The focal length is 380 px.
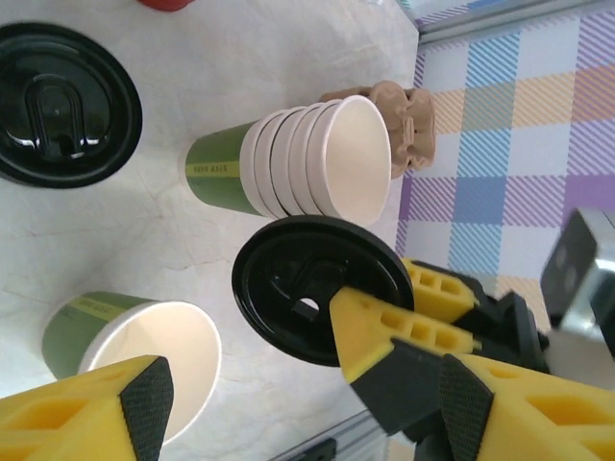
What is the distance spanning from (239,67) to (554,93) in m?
0.558

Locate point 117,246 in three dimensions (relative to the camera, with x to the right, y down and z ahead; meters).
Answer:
(-0.149, 0.012, 0.303)

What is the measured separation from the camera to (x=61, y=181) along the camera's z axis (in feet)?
0.733

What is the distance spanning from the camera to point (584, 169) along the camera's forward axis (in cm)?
60.0

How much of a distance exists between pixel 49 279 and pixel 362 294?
8.98 inches

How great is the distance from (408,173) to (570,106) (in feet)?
0.955

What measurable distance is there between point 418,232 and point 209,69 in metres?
0.537

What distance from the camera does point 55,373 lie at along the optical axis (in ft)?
0.785

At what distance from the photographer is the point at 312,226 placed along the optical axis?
161mm

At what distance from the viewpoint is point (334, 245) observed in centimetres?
16.5

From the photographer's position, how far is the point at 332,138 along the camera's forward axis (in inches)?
9.72

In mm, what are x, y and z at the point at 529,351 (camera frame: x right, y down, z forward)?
(100, 53, 165)

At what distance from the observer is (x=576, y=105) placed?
24.26 inches

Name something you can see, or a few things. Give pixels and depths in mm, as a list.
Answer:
- black lid (307, 289): 186 mm

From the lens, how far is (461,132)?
2.383ft

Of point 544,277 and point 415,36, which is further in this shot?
point 415,36

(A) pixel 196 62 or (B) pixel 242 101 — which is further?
(B) pixel 242 101

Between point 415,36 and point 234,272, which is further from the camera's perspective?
point 415,36
